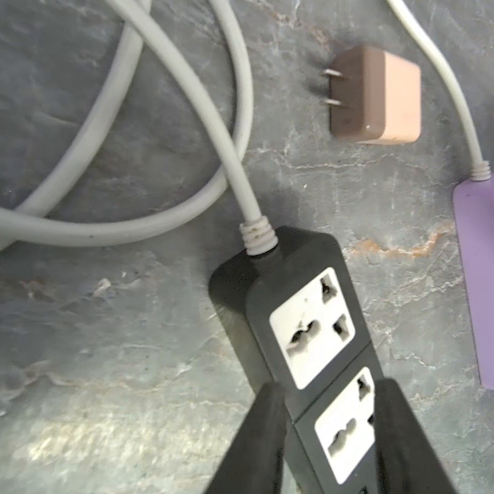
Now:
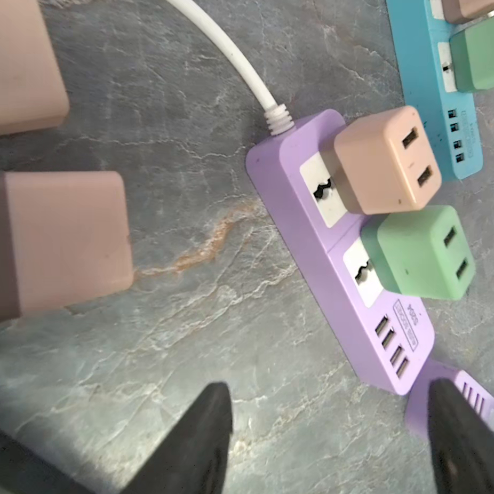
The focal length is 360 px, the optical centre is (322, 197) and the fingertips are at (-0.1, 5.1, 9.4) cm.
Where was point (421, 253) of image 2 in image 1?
out of view
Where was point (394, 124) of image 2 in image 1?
out of view
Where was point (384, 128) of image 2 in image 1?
out of view
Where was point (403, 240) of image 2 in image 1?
out of view
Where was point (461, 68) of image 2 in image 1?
out of view
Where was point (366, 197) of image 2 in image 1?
out of view
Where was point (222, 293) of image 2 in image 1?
[428, 281]
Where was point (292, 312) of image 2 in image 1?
[456, 311]
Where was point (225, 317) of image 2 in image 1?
[426, 299]
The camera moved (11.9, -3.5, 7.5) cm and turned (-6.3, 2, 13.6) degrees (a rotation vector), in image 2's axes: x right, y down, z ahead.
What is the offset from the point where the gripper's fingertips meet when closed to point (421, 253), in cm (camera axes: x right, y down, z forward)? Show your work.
Same point in image 1: out of view, so can't triangulate
Depth by eye ~ 17.0 cm
Right of the camera = (x - centre x) * depth / focal length = (421 - 322) * 17.0 / 360 = 4.7 cm
Down from the camera = (y - centre y) * depth / focal length = (253 - 197) * 17.0 / 360 = 2.6 cm
Offset = (right, down, depth) - fingertips = (4.7, 2.6, 17.0) - (-0.1, 5.1, 9.4) = (4.8, -2.5, 7.6) cm
Between the fingers? no
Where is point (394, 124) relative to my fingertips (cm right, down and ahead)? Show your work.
Same point in image 1: out of view, so can't triangulate
Depth by eye ~ 14.9 cm
Right of the camera ~ 3.0 cm
Down from the camera ~ -2.8 cm
Offset = (right, down, depth) - fingertips = (3.0, -2.8, 14.9) - (-0.1, 5.1, 9.4) = (3.1, -7.9, 5.5) cm
Between the fingers? no
